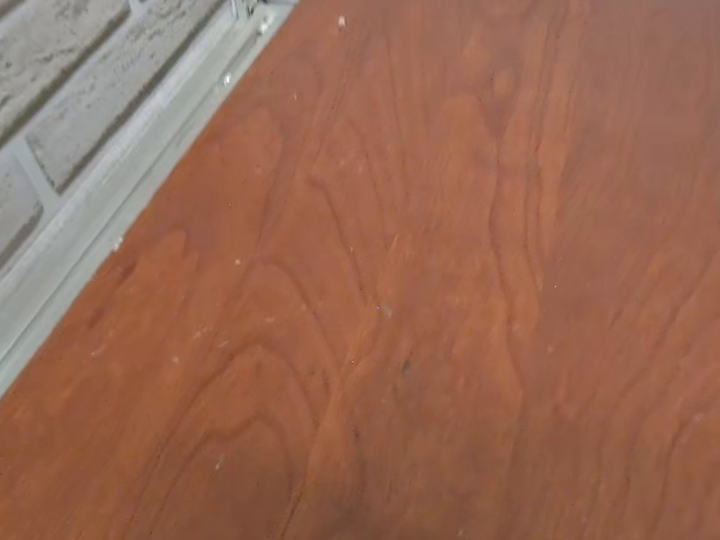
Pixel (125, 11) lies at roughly 36.0 centimeters from the camera.
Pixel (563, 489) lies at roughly 18.8 centimeters from the camera.
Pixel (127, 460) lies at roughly 19.9 centimeters from the camera.
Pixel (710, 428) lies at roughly 19.9 centimeters from the camera.
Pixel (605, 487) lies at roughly 18.7 centimeters from the camera.
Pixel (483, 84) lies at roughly 32.7 centimeters from the camera.
